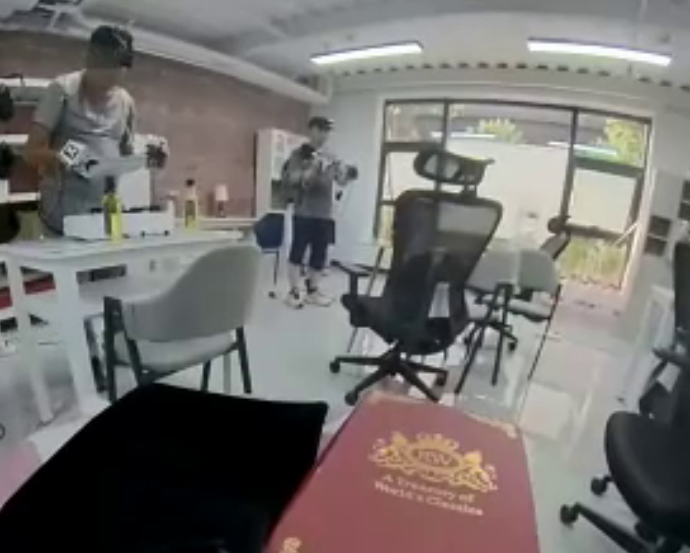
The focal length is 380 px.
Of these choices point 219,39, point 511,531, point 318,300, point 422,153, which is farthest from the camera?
point 219,39

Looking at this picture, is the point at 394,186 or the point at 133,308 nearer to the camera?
the point at 133,308

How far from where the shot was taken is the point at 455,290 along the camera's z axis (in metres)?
1.733

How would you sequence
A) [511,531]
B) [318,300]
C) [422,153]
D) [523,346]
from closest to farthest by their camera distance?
[511,531] < [422,153] < [523,346] < [318,300]

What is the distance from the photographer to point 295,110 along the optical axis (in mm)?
5667

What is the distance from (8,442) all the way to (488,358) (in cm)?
286.4

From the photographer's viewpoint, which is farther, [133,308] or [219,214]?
[219,214]

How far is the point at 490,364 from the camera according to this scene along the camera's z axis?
2551mm

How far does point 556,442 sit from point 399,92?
500.6 centimetres

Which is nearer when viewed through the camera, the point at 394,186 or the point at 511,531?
the point at 511,531

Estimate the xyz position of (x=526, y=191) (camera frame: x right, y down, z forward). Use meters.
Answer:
(2.311, -1.139, 4.914)

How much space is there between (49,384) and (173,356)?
3.921 ft

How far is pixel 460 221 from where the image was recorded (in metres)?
1.593

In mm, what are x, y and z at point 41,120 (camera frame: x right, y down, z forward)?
(-1107, -669, 1198)

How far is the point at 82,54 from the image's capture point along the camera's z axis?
298.0 cm

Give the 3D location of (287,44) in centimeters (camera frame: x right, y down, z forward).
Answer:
(-55.5, -262.9, 415.9)

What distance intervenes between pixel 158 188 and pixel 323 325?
2510 mm

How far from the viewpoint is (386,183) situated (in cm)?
578.3

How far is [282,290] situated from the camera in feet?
13.218

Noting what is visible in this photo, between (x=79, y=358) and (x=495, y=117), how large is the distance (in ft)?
17.470

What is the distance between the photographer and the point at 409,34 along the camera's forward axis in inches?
156.35

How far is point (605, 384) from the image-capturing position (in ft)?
8.069

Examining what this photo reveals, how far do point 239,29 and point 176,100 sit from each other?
41.20 inches
